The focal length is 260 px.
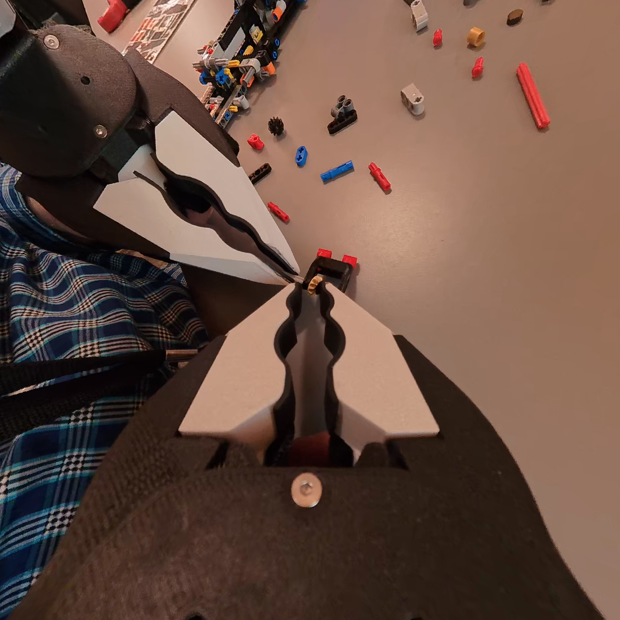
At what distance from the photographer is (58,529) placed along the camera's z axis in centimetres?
9.6

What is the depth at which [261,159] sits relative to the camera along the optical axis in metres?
0.230

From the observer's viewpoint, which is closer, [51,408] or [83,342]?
[51,408]

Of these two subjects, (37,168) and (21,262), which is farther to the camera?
(21,262)

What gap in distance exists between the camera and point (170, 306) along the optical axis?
19.2cm

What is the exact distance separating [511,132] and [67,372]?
0.252 meters

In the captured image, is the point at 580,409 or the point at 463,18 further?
the point at 463,18

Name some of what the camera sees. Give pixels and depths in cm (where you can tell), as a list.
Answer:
- black gear (276,126): 22.1 cm
- part-built model (241,57): 26.2 cm
- tan gear (314,285)
- blue pin (336,171): 18.5 cm
- black-and-grey connector (342,115): 20.0 cm
- long red axle (532,95): 14.4 cm

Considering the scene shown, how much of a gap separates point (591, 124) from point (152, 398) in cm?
22.9

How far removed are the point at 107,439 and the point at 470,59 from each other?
302mm

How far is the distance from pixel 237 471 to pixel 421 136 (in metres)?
0.209

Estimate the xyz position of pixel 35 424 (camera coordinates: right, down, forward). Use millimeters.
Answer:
(-105, 44, 99)

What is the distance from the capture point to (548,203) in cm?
13.1

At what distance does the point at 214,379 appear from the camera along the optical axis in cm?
7.7

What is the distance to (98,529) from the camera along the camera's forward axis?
1.85 inches

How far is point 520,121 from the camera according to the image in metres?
0.147

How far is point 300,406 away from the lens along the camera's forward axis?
15.3 centimetres

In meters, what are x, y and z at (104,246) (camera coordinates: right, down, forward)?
(-0.176, -0.054, 0.222)
